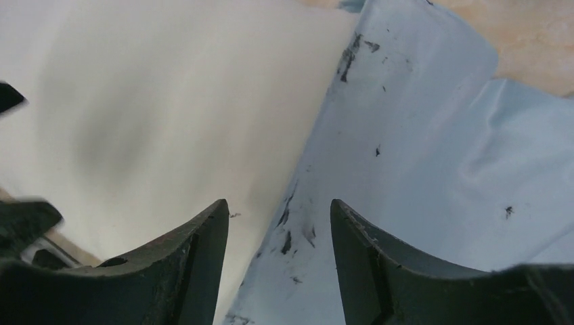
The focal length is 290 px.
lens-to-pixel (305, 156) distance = 17.2 centimetres
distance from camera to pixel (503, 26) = 28.6 centimetres
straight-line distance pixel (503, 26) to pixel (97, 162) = 38.3 centimetres
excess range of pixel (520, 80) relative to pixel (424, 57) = 8.3 centimetres
